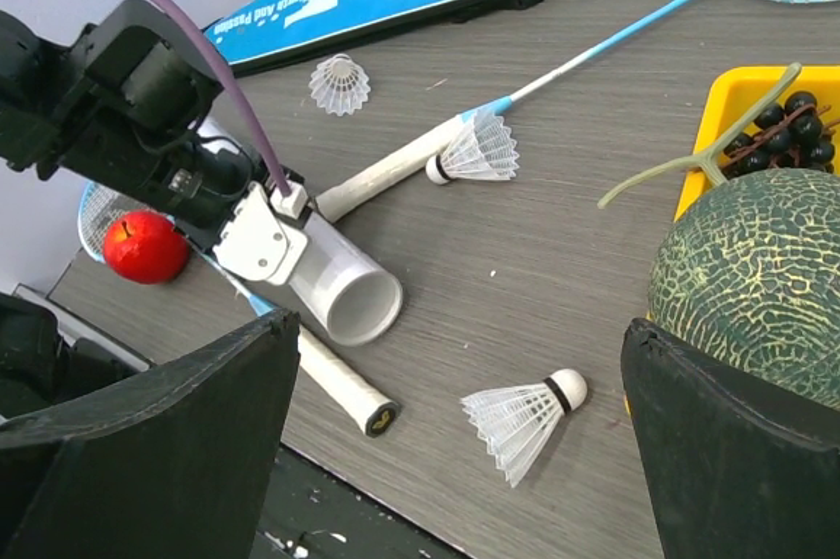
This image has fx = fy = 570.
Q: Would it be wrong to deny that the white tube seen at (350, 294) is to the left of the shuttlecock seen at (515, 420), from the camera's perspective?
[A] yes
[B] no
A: [A] yes
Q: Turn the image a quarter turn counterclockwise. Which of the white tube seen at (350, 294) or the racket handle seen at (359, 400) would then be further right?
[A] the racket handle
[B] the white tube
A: [A] the racket handle
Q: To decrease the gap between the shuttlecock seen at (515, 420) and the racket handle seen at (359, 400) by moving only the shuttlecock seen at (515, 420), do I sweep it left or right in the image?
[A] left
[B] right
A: [A] left
